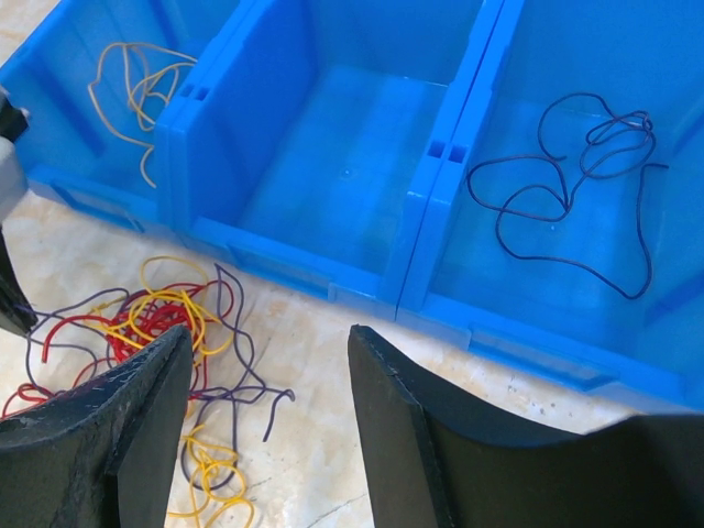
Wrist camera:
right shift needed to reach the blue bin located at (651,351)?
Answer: Yes.
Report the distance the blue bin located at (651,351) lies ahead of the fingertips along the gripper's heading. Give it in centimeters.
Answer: 5.6 centimeters forward.
